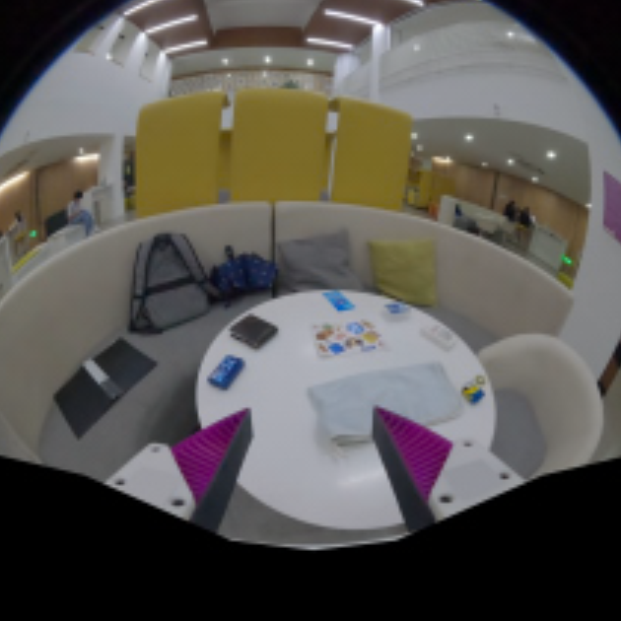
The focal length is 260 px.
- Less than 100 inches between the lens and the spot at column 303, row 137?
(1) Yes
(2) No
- 1
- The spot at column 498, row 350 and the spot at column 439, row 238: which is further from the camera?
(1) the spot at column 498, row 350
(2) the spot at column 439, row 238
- 2
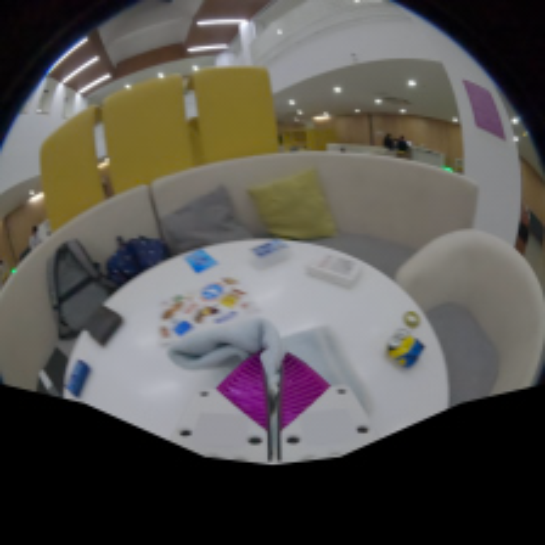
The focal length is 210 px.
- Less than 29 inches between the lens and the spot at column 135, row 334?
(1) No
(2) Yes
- 2
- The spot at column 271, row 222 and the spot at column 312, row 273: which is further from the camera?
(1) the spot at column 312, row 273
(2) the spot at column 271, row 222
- 2
